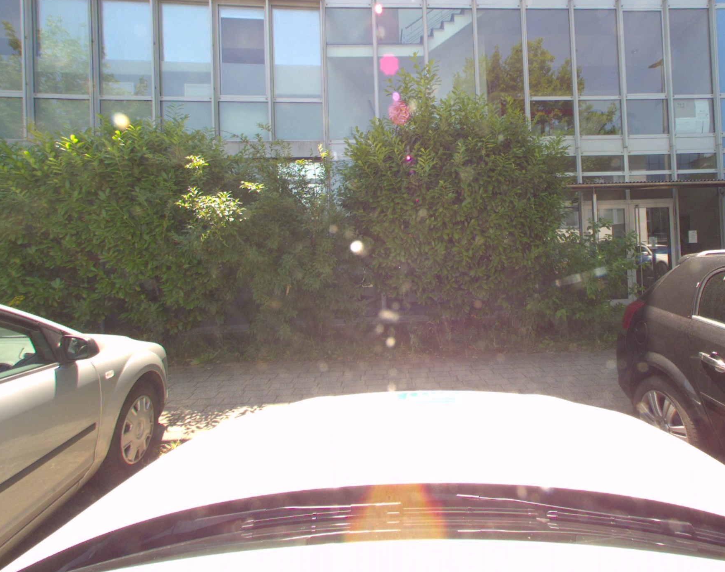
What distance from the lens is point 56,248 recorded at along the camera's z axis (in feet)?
18.2

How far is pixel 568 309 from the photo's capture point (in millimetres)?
5448

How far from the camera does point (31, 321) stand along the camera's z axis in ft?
7.83

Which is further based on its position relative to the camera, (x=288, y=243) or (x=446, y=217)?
(x=288, y=243)

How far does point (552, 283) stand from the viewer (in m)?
5.91

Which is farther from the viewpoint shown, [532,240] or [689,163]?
[689,163]

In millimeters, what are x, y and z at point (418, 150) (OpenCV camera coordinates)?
(746, -1759, 5071)

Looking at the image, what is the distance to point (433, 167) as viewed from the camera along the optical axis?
5544 millimetres

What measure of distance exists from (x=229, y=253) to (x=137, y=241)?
1.40m

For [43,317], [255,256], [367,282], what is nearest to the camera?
[43,317]

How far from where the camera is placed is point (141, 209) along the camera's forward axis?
5.31 metres

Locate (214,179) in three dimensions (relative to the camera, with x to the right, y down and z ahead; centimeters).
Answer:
(-198, -145, 575)

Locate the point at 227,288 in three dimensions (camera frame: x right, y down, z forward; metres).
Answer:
(-1.76, 0.02, 5.78)

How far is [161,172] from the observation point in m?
5.39

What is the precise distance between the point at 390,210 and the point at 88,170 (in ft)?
11.9

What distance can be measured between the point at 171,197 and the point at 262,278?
1.56 metres

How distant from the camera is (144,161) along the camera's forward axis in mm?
5470

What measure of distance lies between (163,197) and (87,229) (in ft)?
2.90

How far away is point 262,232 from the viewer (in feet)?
16.5

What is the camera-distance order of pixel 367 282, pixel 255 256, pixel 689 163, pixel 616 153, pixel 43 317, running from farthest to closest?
1. pixel 689 163
2. pixel 616 153
3. pixel 367 282
4. pixel 255 256
5. pixel 43 317

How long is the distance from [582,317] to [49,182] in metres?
6.76

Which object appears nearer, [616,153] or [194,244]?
[194,244]

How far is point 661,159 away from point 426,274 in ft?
28.9
